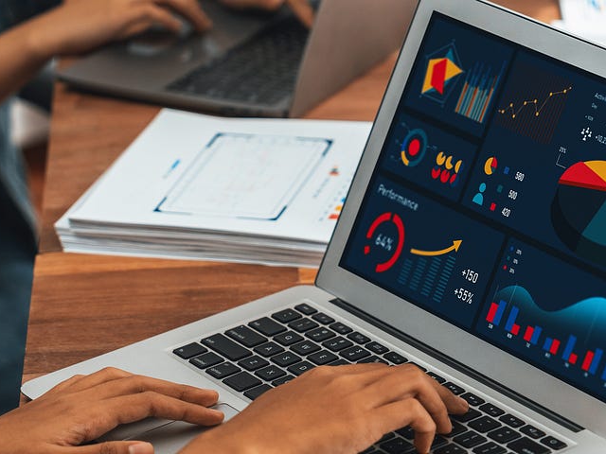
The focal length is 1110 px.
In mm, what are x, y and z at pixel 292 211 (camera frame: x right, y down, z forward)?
(-10, -15, 1069)

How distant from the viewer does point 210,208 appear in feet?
3.56

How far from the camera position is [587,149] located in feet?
2.46

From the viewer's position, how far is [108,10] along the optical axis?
138 centimetres

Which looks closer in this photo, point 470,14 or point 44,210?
point 470,14

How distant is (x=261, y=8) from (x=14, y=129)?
151 cm

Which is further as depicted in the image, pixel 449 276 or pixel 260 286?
pixel 260 286

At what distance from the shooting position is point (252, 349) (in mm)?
870

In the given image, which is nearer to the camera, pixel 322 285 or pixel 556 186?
pixel 556 186

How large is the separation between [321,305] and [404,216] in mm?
110

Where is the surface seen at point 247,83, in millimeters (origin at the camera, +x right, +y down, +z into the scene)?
(-64, -170, 1334)

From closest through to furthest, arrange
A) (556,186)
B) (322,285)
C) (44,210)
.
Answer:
(556,186), (322,285), (44,210)

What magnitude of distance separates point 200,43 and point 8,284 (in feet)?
1.26

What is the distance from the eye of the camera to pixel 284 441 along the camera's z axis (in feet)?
2.37

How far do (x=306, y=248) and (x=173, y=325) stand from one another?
0.47 ft

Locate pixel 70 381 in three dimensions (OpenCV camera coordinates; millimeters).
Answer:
(-165, 111, 827)

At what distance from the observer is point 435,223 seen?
839 millimetres

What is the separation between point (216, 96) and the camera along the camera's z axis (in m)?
1.31

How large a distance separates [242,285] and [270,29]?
0.55 m

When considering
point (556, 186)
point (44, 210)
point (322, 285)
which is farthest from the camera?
point (44, 210)

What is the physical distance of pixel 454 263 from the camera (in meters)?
0.82

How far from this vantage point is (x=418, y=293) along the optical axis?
85 cm

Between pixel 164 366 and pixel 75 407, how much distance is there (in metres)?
0.10
